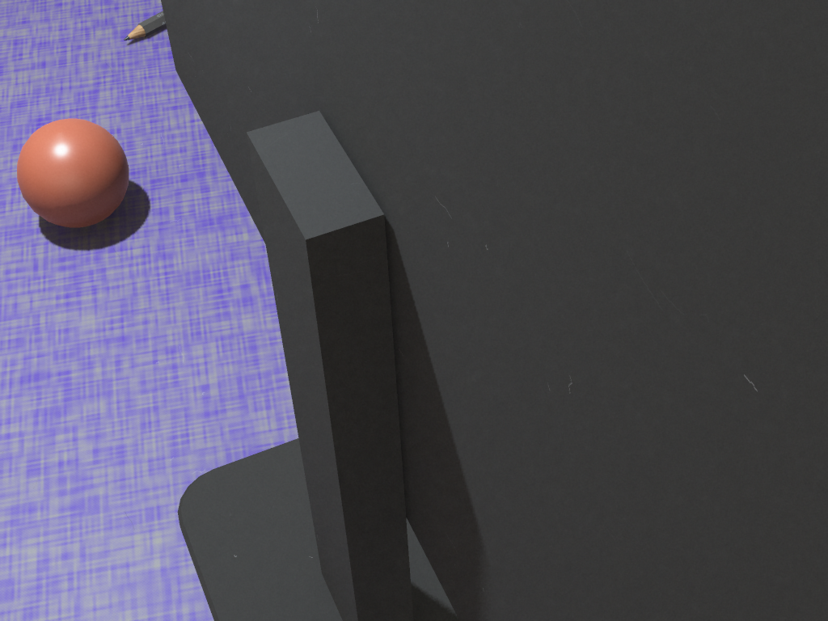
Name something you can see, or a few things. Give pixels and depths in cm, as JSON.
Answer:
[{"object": "ball", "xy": [73, 173], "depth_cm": 73.8}]

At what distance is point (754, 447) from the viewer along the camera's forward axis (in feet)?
0.673

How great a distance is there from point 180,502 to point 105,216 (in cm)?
21.9

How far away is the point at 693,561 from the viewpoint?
0.799ft

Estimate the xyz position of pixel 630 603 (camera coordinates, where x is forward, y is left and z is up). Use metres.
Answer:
(0.285, -0.049, -0.067)

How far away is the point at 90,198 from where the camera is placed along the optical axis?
747mm

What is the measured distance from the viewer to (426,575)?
1.958 feet

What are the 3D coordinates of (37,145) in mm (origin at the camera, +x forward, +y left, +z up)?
(743, 224, 98)

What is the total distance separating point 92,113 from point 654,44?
725 mm

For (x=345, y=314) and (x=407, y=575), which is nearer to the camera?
(x=345, y=314)

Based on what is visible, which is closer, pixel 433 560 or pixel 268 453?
pixel 433 560

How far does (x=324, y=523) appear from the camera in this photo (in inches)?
20.90

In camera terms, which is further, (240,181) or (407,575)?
(240,181)

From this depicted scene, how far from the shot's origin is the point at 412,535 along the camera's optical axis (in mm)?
612

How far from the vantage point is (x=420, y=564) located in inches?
23.65

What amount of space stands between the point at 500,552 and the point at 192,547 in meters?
0.273

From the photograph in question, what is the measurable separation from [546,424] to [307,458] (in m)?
0.230

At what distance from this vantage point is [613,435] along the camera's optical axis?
26.2 centimetres
